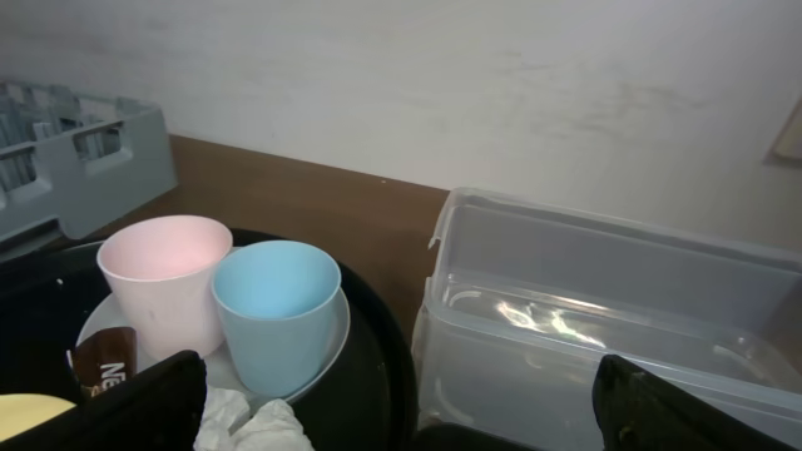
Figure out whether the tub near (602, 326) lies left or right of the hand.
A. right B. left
A.
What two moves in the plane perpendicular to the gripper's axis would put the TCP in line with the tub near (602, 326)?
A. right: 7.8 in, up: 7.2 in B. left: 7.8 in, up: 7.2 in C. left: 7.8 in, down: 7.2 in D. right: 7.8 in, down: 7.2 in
D.
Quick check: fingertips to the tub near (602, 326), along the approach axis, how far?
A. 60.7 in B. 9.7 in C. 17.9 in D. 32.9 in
B.
